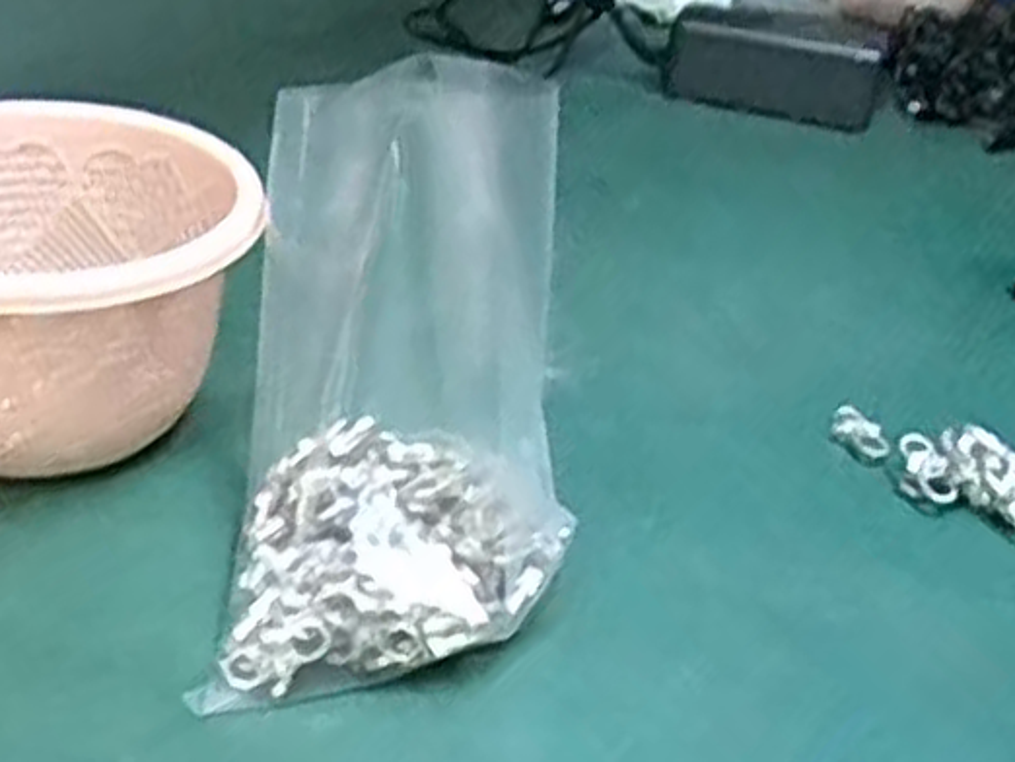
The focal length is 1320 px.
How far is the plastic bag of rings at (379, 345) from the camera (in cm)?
37.7
